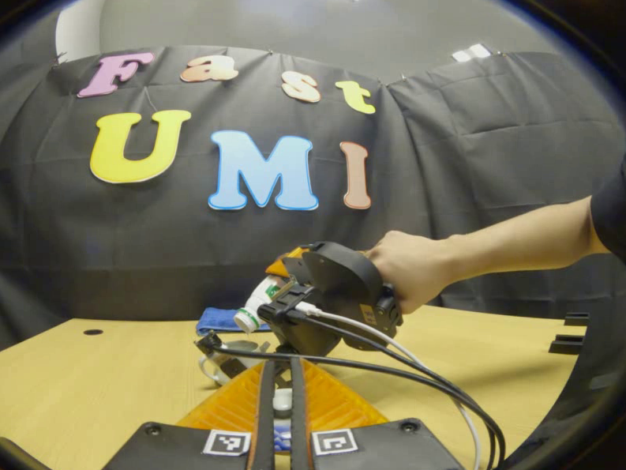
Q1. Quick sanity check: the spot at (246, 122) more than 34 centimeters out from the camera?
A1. yes

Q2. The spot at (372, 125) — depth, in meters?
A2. 1.113

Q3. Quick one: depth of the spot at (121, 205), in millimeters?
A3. 586

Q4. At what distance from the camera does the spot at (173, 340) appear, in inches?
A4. 18.8

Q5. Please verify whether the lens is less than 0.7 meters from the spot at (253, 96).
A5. no

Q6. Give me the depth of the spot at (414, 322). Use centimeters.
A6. 64.8

